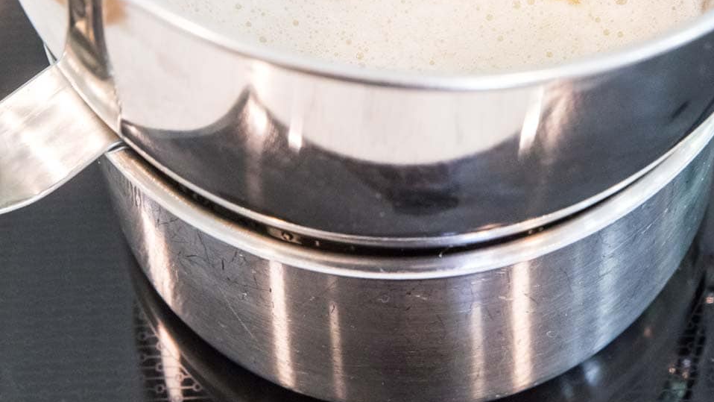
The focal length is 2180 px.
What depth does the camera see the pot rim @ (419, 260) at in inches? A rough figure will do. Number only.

21

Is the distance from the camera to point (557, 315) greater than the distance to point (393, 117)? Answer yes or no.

Yes.

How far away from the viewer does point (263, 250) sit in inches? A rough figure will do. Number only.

21

